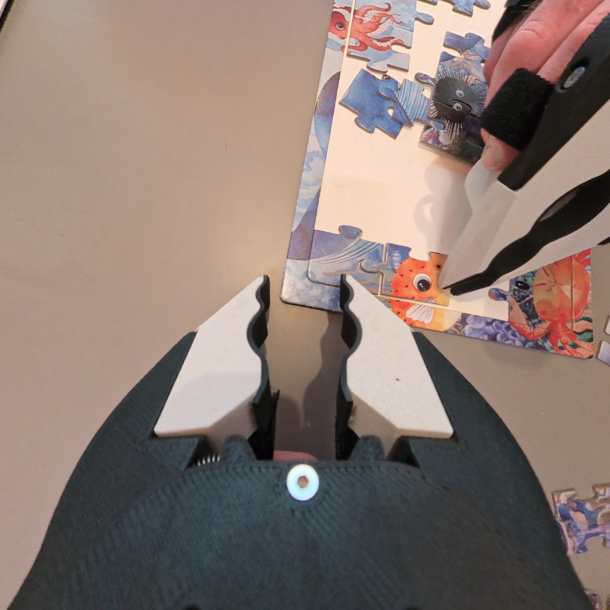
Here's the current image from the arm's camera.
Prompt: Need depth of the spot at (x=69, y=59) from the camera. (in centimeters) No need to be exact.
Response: ~16 cm

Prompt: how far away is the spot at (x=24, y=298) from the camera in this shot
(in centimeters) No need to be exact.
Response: ~13 cm

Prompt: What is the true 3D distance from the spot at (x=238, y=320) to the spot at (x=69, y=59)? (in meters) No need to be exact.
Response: ~0.20 m

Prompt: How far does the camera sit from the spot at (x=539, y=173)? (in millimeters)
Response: ~104 mm

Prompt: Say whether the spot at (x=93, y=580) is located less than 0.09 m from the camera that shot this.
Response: Yes

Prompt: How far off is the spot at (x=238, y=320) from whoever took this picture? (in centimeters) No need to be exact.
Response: ~10 cm

